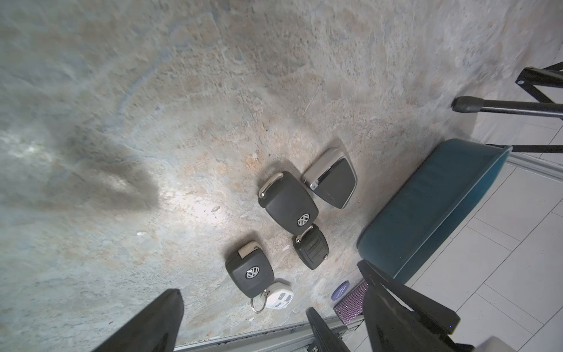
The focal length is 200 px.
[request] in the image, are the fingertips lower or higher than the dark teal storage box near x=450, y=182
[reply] Lower.
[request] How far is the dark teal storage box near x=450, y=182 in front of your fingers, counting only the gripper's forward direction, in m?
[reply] Approx. 0.166 m.
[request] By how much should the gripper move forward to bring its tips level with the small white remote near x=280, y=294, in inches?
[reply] Approx. 3.4 in.
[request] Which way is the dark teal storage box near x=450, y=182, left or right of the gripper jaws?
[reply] Right.
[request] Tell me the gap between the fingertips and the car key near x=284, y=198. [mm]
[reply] Approx. 63 mm.
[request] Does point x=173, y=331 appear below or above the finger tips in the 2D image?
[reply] Below.
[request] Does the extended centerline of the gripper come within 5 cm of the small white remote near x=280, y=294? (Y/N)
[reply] N.
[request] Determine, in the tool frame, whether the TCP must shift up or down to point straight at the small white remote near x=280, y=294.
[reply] Down.
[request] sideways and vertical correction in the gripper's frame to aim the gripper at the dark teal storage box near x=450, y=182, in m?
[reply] 0.230 m right, then 0.025 m down.
